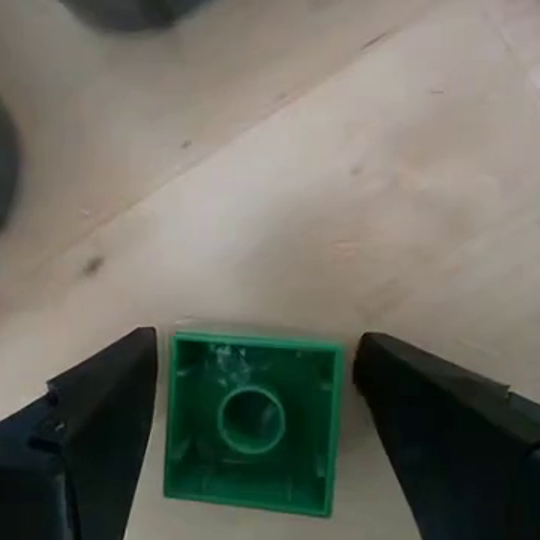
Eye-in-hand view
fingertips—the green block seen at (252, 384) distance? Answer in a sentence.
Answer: Measured at the fingertips, my distance to the green block seen at (252, 384) is 1.1 cm.
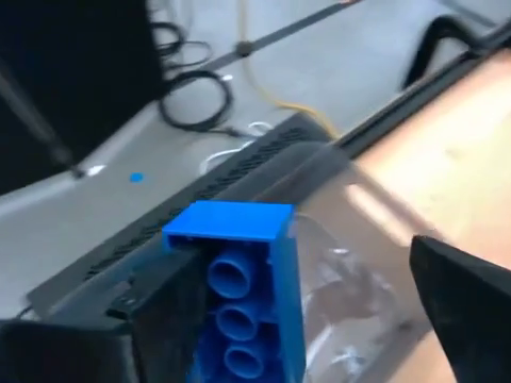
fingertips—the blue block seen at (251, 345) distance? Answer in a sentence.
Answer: Measured at the fingertips, my distance to the blue block seen at (251, 345) is 3.3 cm.
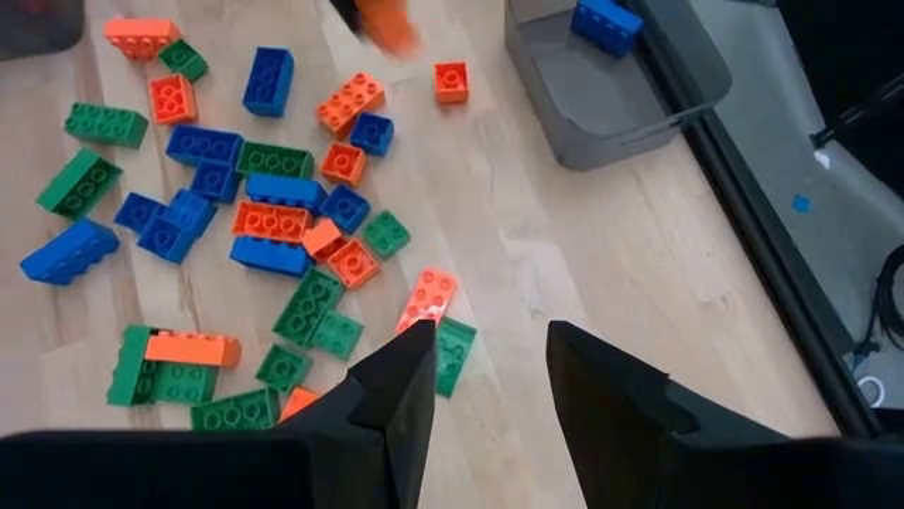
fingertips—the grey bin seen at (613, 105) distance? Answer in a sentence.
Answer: Measured at the fingertips, my distance to the grey bin seen at (613, 105) is 41.5 cm.
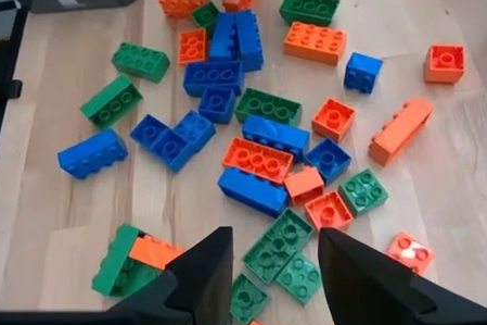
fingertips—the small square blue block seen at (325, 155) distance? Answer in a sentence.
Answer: Measured at the fingertips, my distance to the small square blue block seen at (325, 155) is 23.6 cm.
